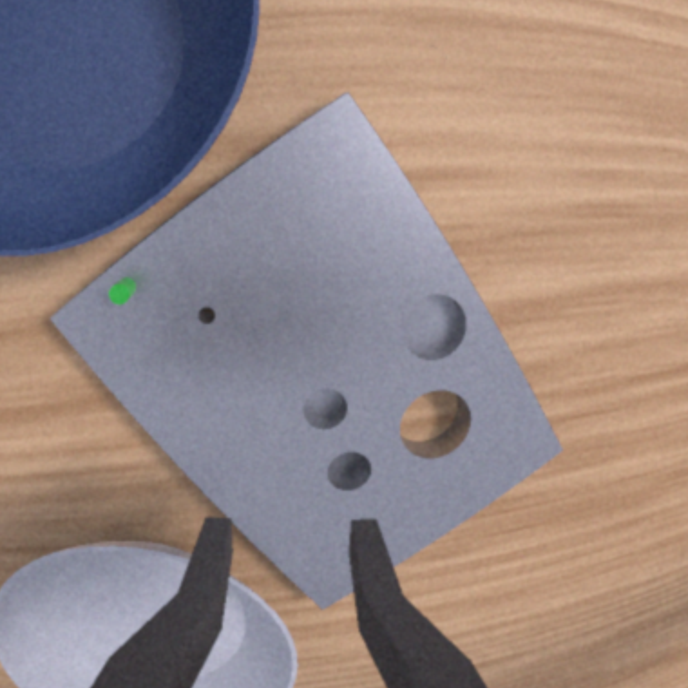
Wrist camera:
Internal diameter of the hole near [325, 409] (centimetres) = 1.5
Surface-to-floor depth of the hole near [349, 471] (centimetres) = 1.2
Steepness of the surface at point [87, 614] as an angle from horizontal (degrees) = 0
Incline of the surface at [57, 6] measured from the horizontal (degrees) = 0
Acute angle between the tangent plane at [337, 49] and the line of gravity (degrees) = 90
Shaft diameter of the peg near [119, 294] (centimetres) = 0.6
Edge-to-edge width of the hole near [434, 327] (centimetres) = 2.2
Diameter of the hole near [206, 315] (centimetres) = 0.5
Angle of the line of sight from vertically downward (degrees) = 20
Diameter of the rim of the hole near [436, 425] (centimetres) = 2.6
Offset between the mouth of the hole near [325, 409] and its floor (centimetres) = 0.9
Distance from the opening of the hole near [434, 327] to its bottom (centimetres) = 0.7
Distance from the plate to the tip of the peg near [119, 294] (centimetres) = 1.0
